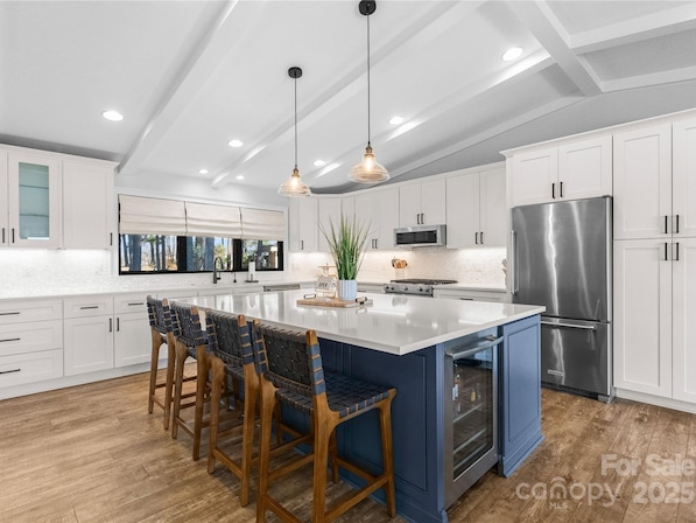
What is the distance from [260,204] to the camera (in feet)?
19.7

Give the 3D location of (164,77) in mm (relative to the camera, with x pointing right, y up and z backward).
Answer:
(-1432, 1437, -2885)

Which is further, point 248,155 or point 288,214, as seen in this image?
point 288,214

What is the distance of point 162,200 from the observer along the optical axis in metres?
4.99

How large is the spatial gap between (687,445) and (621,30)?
9.92ft

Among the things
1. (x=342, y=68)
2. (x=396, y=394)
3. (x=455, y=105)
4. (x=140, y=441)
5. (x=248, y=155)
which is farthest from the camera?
(x=248, y=155)

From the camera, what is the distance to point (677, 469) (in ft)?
7.10

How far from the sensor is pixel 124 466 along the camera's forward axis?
226 cm

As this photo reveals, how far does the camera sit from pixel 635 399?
10.5 ft

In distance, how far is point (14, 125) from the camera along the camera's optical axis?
354 centimetres

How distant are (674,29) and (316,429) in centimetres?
375

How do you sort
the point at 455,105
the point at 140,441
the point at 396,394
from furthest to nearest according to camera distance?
the point at 455,105 → the point at 140,441 → the point at 396,394

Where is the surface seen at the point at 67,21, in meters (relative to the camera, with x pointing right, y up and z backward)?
(-1.74, 1.48, -2.28)

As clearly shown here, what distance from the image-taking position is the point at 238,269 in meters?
5.83

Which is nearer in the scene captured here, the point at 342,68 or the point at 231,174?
the point at 342,68

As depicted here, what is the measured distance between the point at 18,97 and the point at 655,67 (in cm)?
565

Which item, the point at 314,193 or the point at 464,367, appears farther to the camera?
the point at 314,193

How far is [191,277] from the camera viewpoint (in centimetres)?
528

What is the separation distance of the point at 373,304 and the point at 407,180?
11.4 ft

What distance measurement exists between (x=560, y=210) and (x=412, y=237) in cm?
221

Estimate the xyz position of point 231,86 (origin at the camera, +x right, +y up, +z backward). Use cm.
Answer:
(-100, 150, -316)

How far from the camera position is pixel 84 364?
151 inches

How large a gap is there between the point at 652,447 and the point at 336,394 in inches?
88.3
